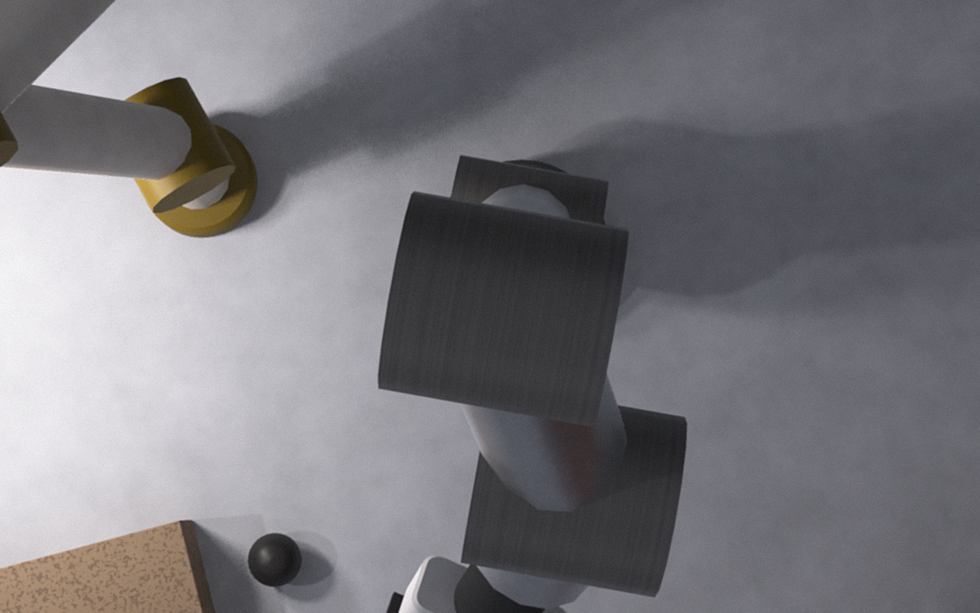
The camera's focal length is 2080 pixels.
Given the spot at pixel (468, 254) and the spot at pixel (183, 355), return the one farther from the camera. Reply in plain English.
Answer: I'd go with the spot at pixel (183, 355).
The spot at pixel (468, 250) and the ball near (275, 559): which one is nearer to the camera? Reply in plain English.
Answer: The spot at pixel (468, 250) is nearer the lens.
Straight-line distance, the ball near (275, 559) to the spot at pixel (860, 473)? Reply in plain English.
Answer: Somewhere around 0.48 m.
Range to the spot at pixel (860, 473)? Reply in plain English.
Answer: That's 1.68 m.
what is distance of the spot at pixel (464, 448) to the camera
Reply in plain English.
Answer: Its depth is about 1.69 m.
